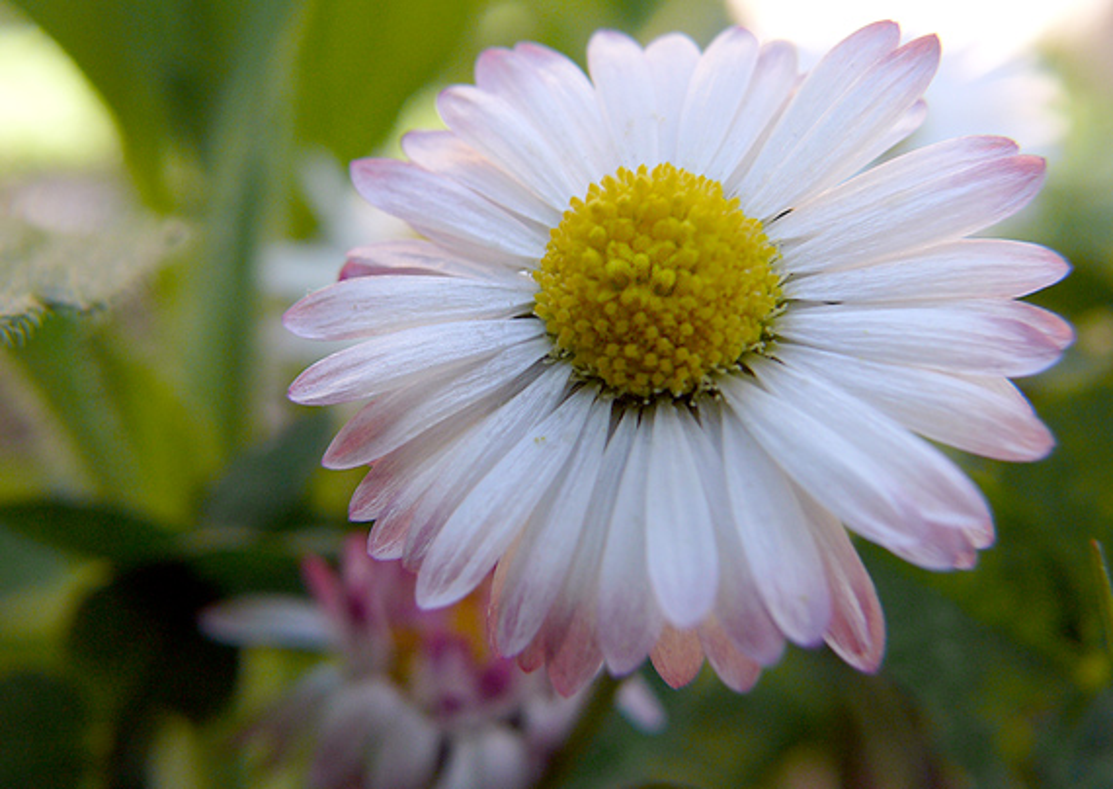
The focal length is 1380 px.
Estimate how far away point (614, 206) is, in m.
0.043
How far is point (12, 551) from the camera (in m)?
0.062
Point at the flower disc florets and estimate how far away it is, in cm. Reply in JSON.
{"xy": [657, 282], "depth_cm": 4.3}
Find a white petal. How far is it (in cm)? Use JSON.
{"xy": [938, 336], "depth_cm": 3.9}
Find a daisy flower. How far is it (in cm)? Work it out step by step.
Position in the image: (684, 350)
Edge pixels: (332, 444), (1059, 256)
Apparent size = sqrt((1059 - 332)**2 + (444 - 256)**2) = 751 px
Real size ~ 2.2 cm
Depth = focal length * real size / apparent size = 1380 * 2.2 / 751 = 4.0 cm
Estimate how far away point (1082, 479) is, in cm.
5.6
